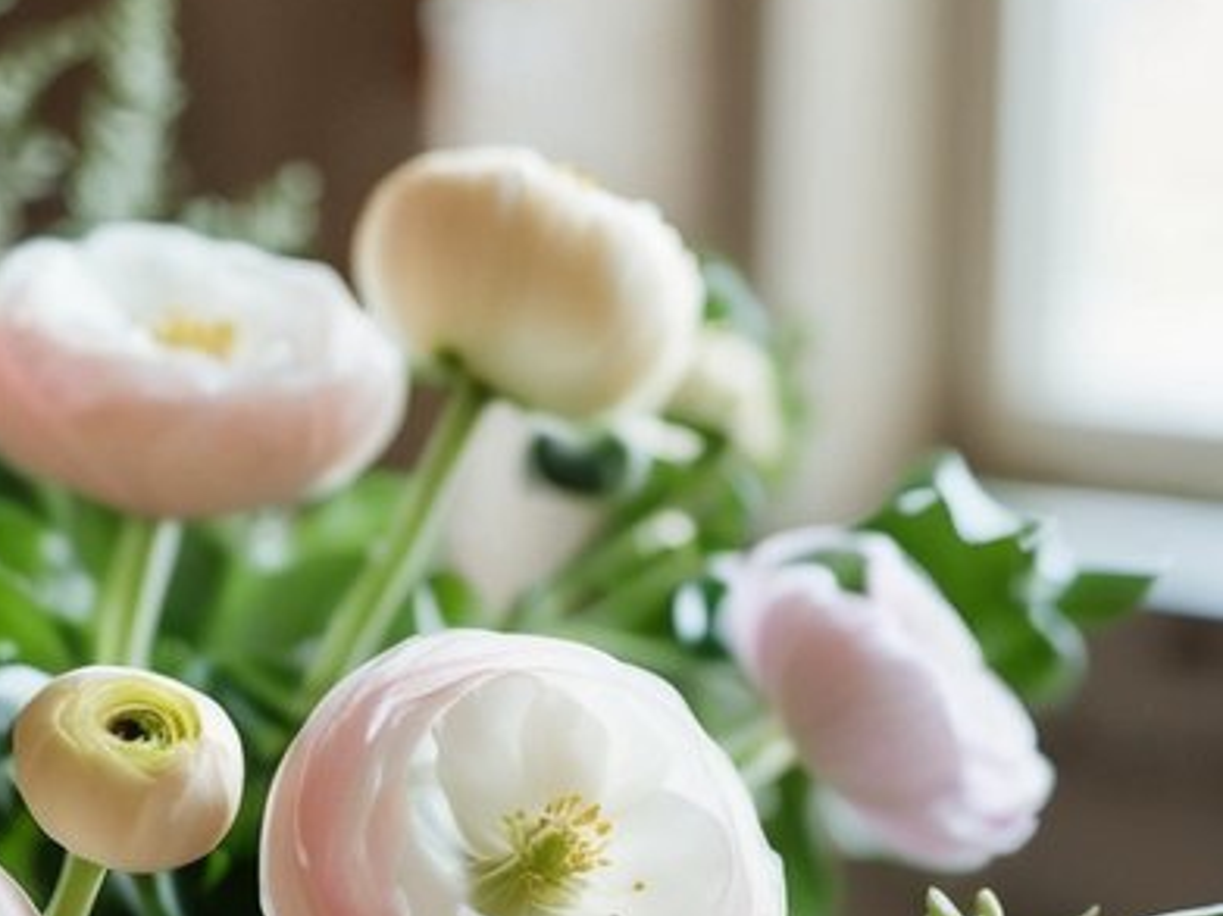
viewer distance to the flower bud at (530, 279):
88.8 centimetres
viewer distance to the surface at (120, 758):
78.6 centimetres
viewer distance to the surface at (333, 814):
76.9 centimetres
